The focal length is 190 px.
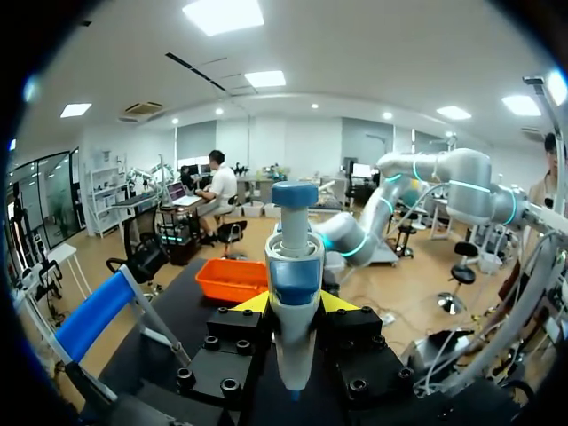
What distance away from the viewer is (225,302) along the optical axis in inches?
23.72

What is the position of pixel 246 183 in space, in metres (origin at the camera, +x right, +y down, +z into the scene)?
(-1.079, -0.888, 4.177)

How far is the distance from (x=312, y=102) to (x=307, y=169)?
1946 mm

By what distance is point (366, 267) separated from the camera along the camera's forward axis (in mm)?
2166

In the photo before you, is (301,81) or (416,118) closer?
(301,81)

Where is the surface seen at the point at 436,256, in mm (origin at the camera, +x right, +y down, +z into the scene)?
(2292, 547, 2362)

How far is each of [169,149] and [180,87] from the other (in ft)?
10.947

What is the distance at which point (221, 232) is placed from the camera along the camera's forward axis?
1949mm

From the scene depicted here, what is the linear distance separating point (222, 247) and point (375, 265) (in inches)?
84.21

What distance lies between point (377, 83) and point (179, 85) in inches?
128.81

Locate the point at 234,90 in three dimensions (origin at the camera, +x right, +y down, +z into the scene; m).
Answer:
(-1.118, -2.519, 2.828)

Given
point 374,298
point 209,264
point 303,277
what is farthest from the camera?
point 374,298

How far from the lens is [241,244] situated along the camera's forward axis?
2.692m

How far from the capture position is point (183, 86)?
2.160 m

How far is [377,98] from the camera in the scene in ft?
9.628

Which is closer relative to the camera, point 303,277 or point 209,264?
point 303,277

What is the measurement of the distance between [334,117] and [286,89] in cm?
212.2

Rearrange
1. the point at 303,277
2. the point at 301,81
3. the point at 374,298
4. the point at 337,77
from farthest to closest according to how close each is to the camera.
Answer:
1. the point at 301,81
2. the point at 337,77
3. the point at 374,298
4. the point at 303,277

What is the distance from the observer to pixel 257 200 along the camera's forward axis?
4.090 m

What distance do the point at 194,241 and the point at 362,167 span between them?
177.20 inches

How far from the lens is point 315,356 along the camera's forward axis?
413 millimetres

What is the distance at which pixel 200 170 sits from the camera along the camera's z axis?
16.566 feet

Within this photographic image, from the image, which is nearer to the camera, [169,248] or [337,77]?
[169,248]
